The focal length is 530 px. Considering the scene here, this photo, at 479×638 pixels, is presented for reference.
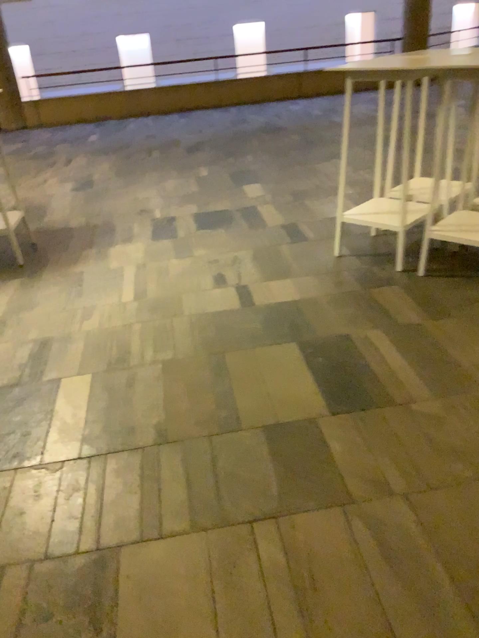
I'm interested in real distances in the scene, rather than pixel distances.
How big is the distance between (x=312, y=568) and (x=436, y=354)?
51.0 inches

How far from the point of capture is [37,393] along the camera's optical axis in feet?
8.21

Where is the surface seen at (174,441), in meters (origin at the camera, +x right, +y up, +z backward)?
(-0.26, -0.52, -2.13)

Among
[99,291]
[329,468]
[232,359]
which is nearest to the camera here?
[329,468]

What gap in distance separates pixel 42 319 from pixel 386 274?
2123 millimetres

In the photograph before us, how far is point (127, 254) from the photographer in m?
3.98

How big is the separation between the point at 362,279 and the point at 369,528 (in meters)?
1.86

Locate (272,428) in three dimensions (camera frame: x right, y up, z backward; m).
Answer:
(0.14, -0.47, -2.15)

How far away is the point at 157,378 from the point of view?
2.53m

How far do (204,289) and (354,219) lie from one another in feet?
3.54

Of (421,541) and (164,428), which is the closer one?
(421,541)

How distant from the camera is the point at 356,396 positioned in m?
2.29

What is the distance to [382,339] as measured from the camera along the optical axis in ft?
8.73

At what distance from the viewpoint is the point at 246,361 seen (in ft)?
8.48

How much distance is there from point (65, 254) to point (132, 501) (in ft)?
8.77

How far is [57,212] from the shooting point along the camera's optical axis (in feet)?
16.3

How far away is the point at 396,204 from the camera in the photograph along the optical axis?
3598 millimetres

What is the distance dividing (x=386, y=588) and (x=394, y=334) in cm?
141

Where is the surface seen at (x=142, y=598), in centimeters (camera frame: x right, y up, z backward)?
(-28, -83, -155)

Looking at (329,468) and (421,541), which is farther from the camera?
(329,468)

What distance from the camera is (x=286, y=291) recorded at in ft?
10.6

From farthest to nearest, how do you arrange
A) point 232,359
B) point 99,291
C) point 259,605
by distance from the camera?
1. point 99,291
2. point 232,359
3. point 259,605

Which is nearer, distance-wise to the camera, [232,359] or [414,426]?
[414,426]
